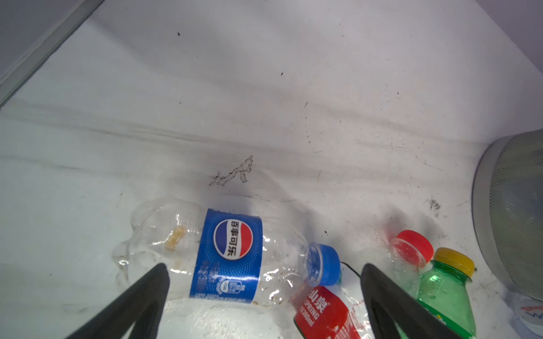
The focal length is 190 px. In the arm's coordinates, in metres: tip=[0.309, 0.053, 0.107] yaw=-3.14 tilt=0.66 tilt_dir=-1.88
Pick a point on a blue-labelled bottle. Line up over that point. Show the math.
Blue-labelled bottle: pixel (229, 252)
Spot straight below the gripper: (252, 256)
Error right in the image: about -0.015 m
Error up in the image: about 0.003 m
Image right, in the arm's axes = (cos(yaw), sin(yaw)) = (cos(-3.14), sin(-3.14)) = (-1.000, -0.002)
Image up, in the arm's axes = (-sin(yaw), cos(yaw)) = (0.002, -1.000)
Move = error right * image right + error up * image up = -0.015 * (-1.000, -0.002) + 0.003 * (0.002, -1.000) = (0.015, -0.003) m
Target = tip + move = (0.309, 0.053) + (0.015, -0.003) = (0.324, 0.050) m
Distance to move = sqrt(0.015^2 + (-0.003)^2) = 0.015 m
Lined up to begin with (within 0.02 m)? 0.015 < 0.02, so yes
